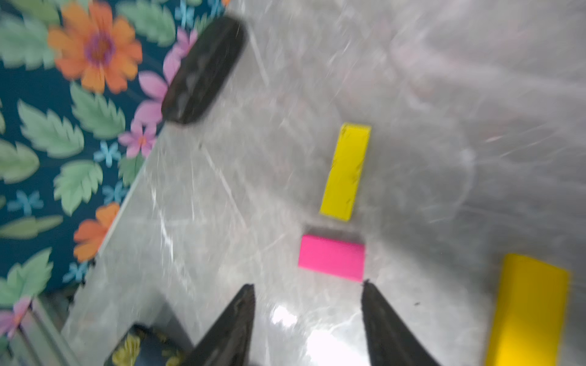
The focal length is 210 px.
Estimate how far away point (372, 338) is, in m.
0.074
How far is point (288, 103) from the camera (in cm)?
24.9
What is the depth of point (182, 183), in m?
0.271
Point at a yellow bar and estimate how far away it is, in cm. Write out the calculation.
Position in the image: (345, 173)
Opposite edges: (334, 217), (357, 124)
Apparent size = √((357 − 334)² + (217 − 124)²) = 96 px
Physical size ≈ 8.8 cm
Distance from the camera = focal length × physical size ÷ apparent size = 210 × 8.8 ÷ 96 = 19.3 cm
